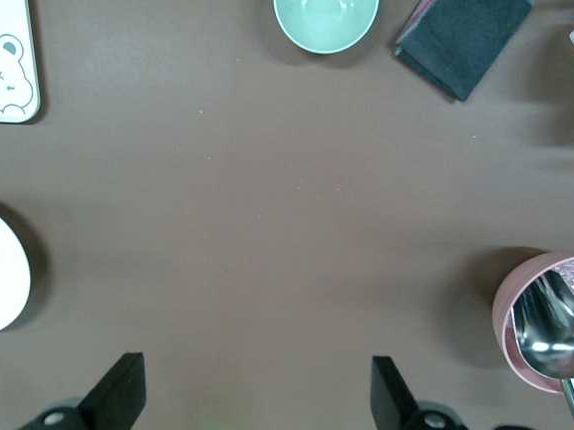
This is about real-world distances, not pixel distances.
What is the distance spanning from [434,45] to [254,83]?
0.748 ft

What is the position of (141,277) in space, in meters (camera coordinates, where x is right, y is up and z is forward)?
(-0.219, -0.094, 0.575)

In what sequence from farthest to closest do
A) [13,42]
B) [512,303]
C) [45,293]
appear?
[45,293], [13,42], [512,303]

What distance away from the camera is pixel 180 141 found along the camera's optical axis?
1.730 ft

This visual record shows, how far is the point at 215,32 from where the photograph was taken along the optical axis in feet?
1.62

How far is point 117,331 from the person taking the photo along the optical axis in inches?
23.52

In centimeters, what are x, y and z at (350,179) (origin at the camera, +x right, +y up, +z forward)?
(8.7, 4.8, 53.2)

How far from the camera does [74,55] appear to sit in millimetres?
506

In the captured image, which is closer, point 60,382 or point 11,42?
point 11,42

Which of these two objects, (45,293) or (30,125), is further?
(45,293)

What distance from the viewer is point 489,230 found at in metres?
0.54

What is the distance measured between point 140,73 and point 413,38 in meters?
0.35

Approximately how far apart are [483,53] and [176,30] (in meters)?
0.39

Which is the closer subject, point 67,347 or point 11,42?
point 11,42

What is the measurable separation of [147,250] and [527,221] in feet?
1.79

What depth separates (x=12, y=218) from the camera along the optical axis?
1.837 feet

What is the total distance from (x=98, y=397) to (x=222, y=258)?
1.479ft

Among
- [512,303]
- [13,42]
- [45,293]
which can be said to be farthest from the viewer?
[45,293]

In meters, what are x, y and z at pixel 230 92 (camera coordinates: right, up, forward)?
(-0.074, 0.162, 0.511)

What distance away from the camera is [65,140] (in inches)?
20.93

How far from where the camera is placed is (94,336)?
0.60 m

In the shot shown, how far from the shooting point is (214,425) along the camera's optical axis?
63.1 centimetres

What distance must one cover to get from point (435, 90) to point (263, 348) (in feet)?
1.47
